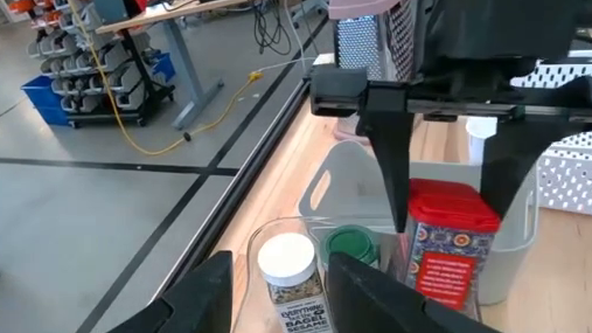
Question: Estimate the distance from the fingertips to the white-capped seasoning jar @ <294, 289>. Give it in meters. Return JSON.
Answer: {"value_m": 0.187}

